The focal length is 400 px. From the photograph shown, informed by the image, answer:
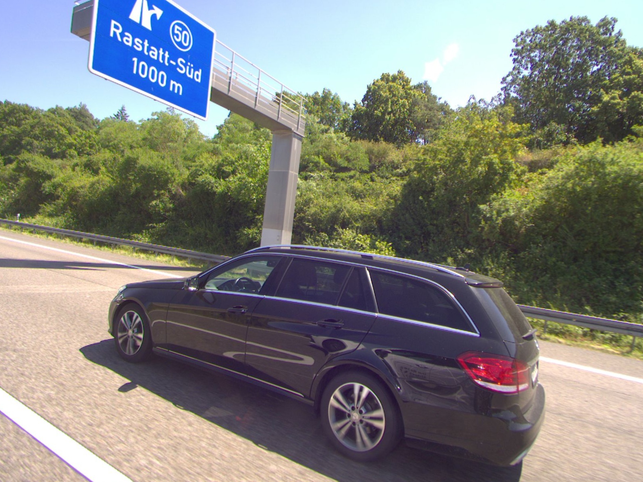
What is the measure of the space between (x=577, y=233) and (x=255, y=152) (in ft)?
49.1

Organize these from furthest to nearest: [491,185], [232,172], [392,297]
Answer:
[232,172] > [491,185] > [392,297]

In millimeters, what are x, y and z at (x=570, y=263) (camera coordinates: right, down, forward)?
(9357, 816, 14650)

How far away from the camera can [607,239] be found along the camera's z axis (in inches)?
548

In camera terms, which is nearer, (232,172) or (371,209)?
(371,209)

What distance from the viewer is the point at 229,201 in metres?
22.6

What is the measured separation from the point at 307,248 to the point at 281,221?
210 cm

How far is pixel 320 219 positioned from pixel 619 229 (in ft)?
41.6

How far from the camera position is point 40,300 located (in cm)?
710

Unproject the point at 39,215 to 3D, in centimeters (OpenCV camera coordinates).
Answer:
(-2492, -213, 3579)

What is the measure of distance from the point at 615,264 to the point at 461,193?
6300 mm

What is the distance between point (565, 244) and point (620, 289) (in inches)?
110

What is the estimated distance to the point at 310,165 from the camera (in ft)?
92.8

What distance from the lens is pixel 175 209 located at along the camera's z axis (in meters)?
26.9

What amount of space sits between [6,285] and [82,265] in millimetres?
5827

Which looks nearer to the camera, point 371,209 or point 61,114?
point 371,209

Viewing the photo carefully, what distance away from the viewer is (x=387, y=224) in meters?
19.0

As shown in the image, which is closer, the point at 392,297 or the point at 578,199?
the point at 392,297

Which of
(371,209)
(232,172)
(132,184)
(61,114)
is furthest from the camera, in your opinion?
(61,114)

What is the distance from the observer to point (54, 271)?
1117 cm

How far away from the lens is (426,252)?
733 inches

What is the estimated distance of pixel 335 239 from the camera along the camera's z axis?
19.6 m

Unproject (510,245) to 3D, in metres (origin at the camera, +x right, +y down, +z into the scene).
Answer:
(8.01, 0.19, 16.62)
